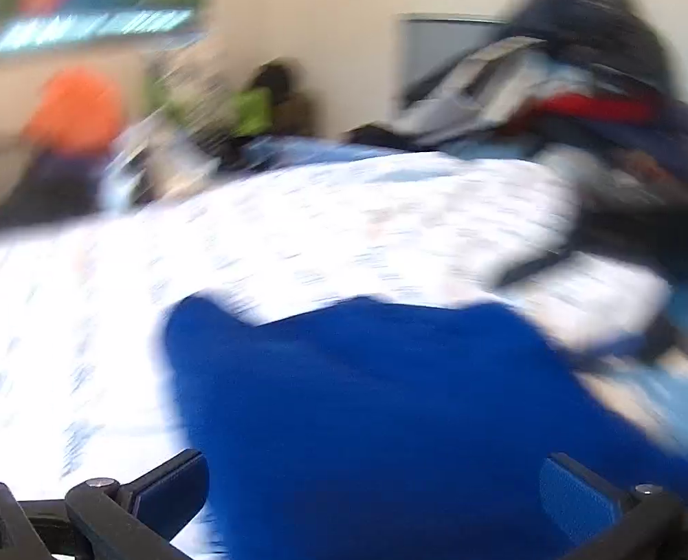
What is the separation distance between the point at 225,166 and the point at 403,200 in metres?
0.445

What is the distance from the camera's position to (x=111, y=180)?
76.5cm

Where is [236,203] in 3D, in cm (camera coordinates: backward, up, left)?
(-66.5, 10.3, 14.3)

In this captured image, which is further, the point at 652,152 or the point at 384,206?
the point at 652,152

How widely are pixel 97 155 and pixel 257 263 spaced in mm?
1050

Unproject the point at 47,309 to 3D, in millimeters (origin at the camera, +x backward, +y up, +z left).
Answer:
(-395, -20, 260)

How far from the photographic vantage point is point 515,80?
1.568m

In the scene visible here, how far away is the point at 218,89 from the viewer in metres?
2.407

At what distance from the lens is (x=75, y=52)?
195.3 cm

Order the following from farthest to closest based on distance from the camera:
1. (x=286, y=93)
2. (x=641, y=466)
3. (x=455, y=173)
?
1. (x=286, y=93)
2. (x=455, y=173)
3. (x=641, y=466)

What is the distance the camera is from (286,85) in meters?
2.744

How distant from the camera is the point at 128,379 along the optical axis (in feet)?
1.000

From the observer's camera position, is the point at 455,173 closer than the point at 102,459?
No

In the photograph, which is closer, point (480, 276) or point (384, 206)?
point (480, 276)

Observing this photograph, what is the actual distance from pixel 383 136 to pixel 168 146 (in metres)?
1.194

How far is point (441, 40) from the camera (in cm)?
220.3

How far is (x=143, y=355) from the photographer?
0.331 metres

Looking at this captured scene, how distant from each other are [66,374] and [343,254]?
0.275m

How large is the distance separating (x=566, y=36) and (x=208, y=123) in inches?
64.33

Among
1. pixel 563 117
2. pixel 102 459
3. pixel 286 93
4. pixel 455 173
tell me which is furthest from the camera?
pixel 286 93

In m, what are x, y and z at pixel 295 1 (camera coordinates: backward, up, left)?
(-2.703, 1.649, 0.301)

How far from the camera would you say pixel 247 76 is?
109.67 inches

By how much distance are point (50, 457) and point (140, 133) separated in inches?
26.79
